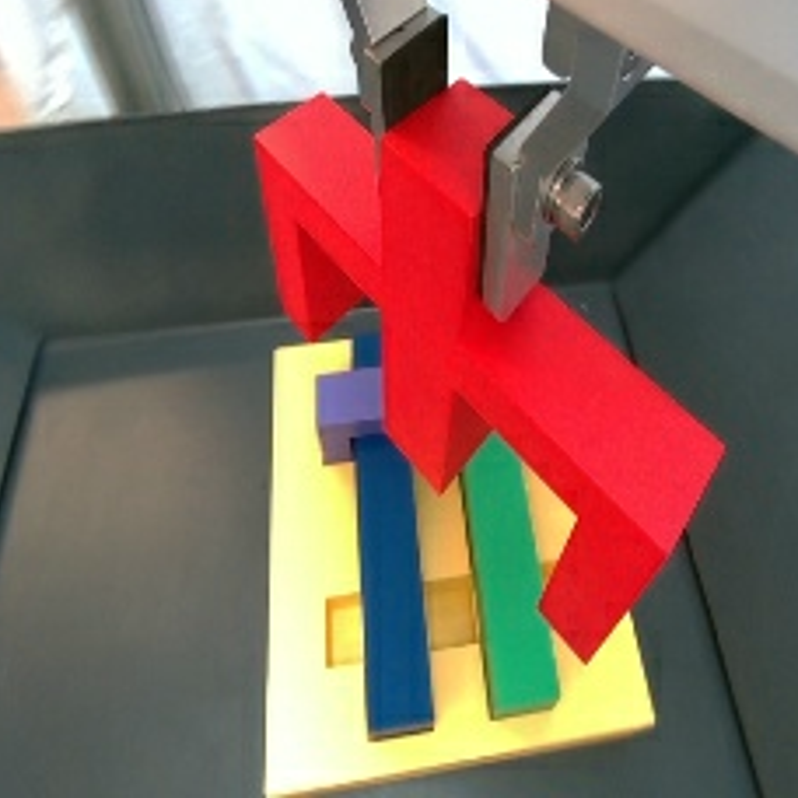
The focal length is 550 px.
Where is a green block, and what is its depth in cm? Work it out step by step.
Position in the image: (519, 663)
Endpoints: (477, 578), (540, 570)
Size in the image = √((540 - 477)² + (578 - 570)²) = 64 px
Actual size ≈ 3.9 cm
Depth = focal length · actual size / size in the image = 550 · 3.9 / 64 = 33.5 cm
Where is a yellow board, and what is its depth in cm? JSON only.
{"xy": [316, 740], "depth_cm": 31.7}
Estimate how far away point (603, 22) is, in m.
0.074
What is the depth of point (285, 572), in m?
0.358
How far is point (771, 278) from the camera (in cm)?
41.2
